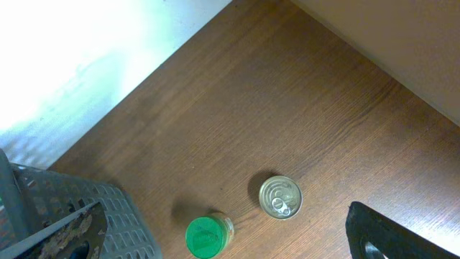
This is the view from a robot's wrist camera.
fingertip aim correction toward the jar at [207, 235]: left 3.5 cm, then down 24.5 cm
claw tip to the can at [279, 197] distance: 34.5 cm
the jar at [207, 235] forward offset from the jaw tips along the gripper's pointing direction: 20.0 cm
